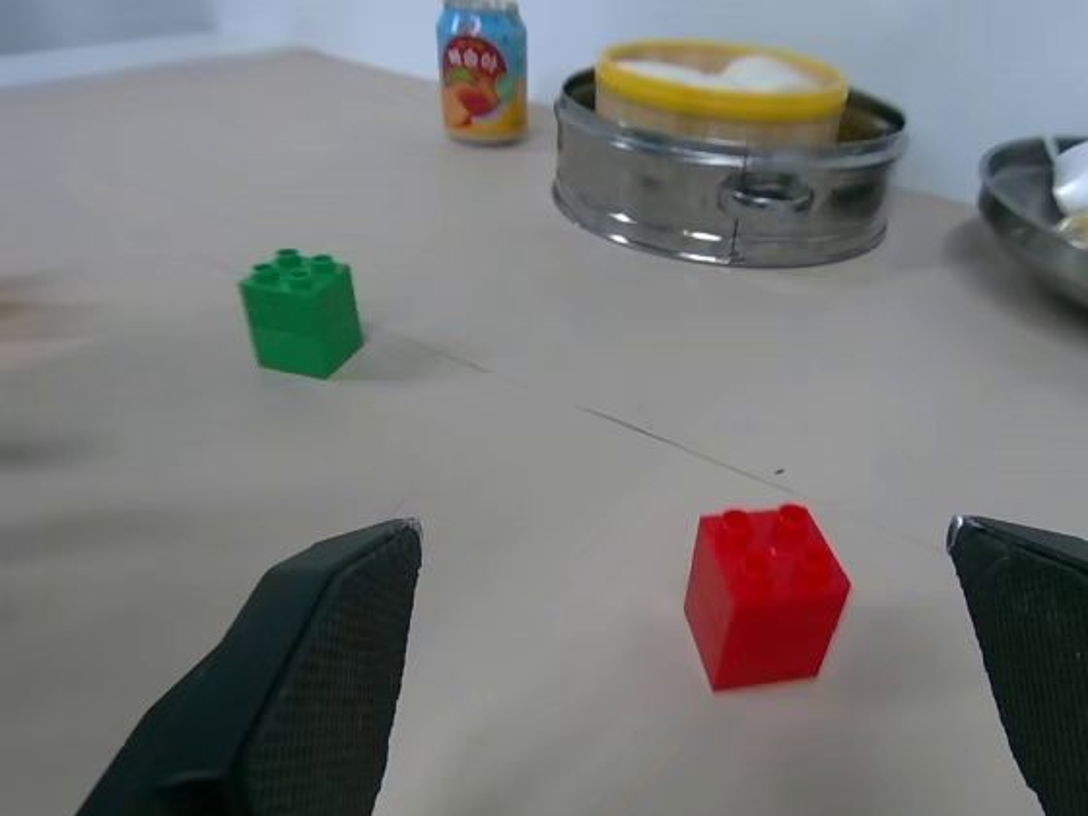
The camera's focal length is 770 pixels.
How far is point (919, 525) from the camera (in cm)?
23.8
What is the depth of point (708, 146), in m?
0.391
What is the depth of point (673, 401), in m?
0.291
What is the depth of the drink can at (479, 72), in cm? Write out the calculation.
Actual span ≈ 5.9 cm
Edges: (440, 72), (525, 72)
Apparent span = 525 − 440 = 85 px
Depth = focal length × actual span / apparent span = 770 × 5.9 / 85 = 53.4 cm
